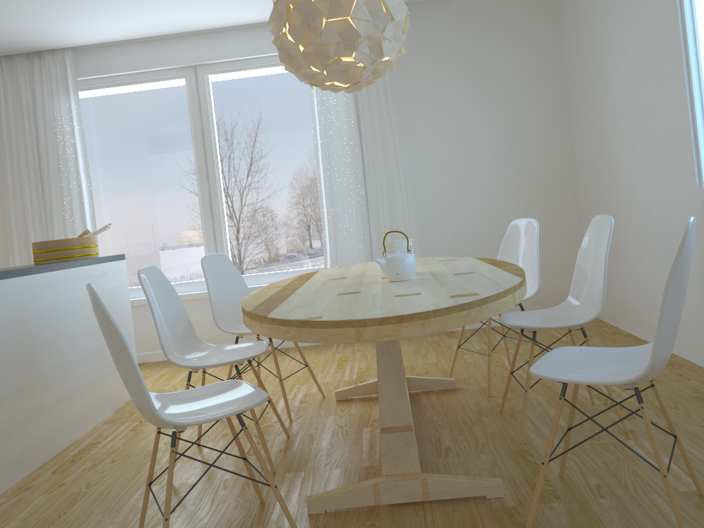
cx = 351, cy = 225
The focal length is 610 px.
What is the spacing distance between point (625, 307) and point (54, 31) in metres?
4.71

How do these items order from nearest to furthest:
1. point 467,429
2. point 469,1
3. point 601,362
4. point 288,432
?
1. point 601,362
2. point 467,429
3. point 288,432
4. point 469,1

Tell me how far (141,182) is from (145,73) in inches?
36.8

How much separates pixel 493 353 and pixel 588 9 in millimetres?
2517

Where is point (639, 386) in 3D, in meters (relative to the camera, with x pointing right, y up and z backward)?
(1.46, -0.82, -3.09)

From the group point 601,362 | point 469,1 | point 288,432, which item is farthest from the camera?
point 469,1

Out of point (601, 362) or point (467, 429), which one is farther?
point (467, 429)

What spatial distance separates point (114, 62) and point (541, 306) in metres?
4.12

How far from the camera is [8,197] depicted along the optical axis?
5.14 meters

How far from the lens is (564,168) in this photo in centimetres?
499

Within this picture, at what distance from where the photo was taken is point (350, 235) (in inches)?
195

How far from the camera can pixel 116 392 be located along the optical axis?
149 inches

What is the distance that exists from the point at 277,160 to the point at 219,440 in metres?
2.73

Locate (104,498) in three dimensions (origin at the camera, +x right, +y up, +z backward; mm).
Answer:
(-997, -1098, -2447)

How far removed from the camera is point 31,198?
5.13 meters

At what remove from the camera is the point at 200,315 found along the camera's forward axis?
16.9 feet

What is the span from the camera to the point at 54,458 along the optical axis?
3.00 m

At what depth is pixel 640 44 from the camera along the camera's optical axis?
3.60 metres

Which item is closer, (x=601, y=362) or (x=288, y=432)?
(x=601, y=362)

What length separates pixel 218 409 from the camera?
76.3 inches

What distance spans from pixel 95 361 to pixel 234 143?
2.29 metres

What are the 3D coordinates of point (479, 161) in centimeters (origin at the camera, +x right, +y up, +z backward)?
(105, 53, -502)

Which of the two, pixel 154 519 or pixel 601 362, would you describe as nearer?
pixel 601 362
